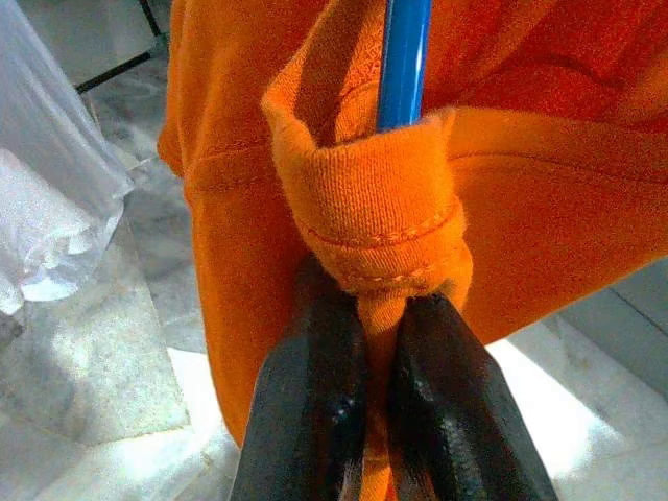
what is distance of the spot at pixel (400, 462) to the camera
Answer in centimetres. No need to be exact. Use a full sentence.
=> Judging by eye, the spot at pixel (400, 462) is 7 centimetres from the camera.
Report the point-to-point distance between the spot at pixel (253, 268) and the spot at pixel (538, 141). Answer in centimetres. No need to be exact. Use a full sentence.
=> A string stretched from the spot at pixel (253, 268) to the spot at pixel (538, 141) would measure 7 centimetres.
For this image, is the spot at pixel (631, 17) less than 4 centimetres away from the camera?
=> No.
